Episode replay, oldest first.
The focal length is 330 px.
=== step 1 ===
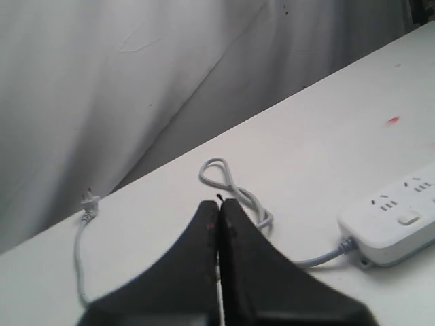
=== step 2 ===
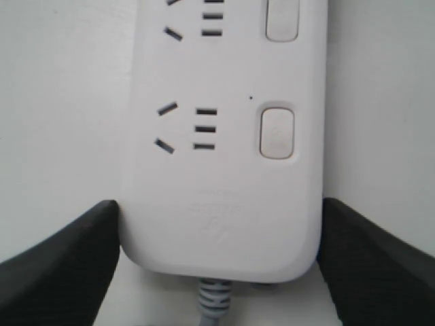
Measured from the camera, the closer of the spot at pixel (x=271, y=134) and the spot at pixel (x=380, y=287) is the spot at pixel (x=380, y=287).
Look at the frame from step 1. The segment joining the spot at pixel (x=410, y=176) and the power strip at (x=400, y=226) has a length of 3 inches.
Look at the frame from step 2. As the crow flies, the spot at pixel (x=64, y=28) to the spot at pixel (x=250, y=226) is 5 inches.
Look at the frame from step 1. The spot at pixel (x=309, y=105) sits 29 inches from the camera.
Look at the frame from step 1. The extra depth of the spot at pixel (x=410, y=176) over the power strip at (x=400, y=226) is 2 inches.
